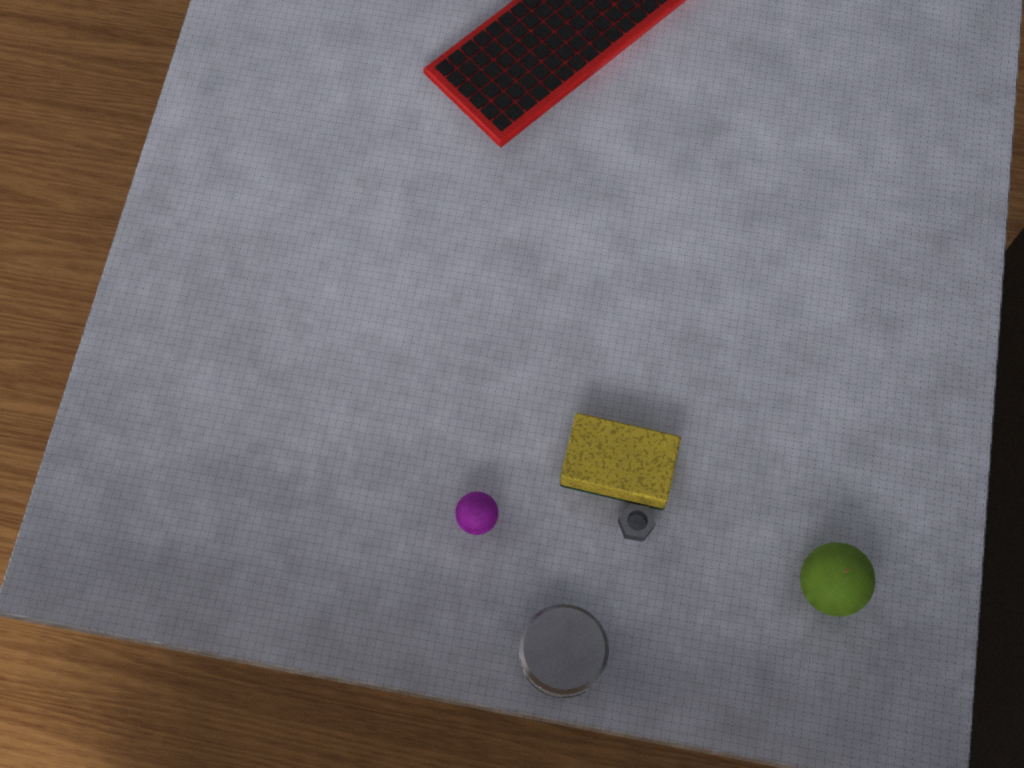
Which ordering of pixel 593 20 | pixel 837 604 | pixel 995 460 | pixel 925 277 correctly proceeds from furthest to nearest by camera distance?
pixel 995 460
pixel 593 20
pixel 925 277
pixel 837 604

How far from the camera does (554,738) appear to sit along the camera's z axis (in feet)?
7.13

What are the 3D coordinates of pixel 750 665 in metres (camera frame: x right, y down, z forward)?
(0.230, 0.271, 1.321)

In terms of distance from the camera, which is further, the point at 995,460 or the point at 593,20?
the point at 995,460

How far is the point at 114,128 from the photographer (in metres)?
2.56

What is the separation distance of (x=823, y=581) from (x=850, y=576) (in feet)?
0.08

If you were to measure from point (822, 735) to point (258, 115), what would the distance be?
889mm

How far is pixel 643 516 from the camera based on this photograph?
4.484 feet

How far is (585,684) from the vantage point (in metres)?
1.28

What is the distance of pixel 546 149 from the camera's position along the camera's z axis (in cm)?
151.9

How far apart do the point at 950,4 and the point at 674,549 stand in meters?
0.73

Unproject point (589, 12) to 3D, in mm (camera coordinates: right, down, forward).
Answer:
(88, -423, 1561)

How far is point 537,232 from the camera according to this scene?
148.3 cm

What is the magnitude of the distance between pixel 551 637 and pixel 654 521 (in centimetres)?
15.8

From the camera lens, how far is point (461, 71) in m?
1.54

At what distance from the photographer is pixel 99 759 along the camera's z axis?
2.16 metres

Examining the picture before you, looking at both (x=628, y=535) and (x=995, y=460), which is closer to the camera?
(x=628, y=535)
